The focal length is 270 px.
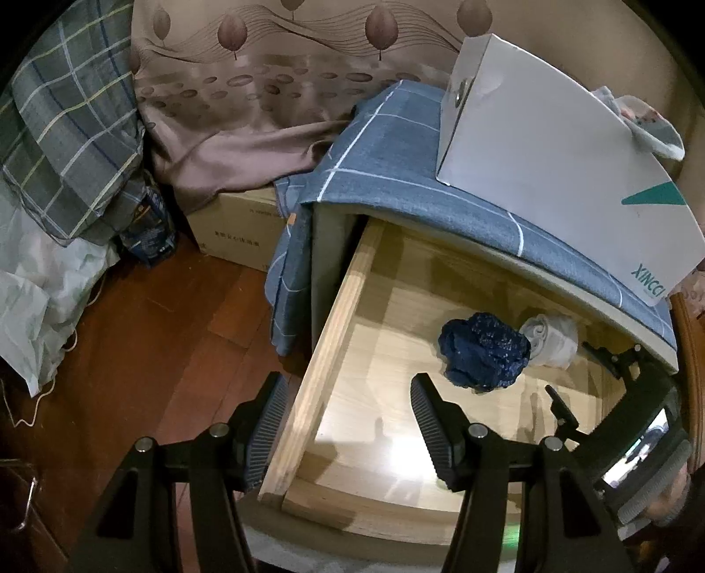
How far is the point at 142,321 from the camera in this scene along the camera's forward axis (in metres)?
0.544

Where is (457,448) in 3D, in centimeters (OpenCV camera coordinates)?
(3.3, 4.4, 6.9)

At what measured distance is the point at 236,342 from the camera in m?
0.561

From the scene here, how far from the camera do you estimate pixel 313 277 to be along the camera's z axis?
0.780 feet

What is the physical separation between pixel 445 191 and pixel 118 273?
34.52 inches

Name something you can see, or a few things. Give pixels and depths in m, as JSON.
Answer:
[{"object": "dark wood floor", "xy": [154, 352], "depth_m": 0.515}, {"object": "blue checked cloth", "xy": [396, 176], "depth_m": 0.163}, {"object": "white XINCCI box", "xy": [550, 189], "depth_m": 0.135}]

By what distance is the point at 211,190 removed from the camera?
445 mm

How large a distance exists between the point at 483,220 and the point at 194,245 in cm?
75.0

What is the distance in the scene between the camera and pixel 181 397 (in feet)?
1.576

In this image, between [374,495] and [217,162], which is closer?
[374,495]

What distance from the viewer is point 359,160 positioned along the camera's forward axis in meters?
0.169

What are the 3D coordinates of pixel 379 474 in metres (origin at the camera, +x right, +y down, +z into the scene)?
(0.026, 0.146, 0.196)

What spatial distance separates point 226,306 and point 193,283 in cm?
12.5

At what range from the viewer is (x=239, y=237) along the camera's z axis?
550 mm

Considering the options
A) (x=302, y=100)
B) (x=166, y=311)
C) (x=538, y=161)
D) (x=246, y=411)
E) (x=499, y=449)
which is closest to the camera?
(x=499, y=449)

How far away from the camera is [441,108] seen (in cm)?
25.5

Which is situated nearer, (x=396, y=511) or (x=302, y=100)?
(x=396, y=511)

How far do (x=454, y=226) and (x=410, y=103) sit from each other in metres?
0.222
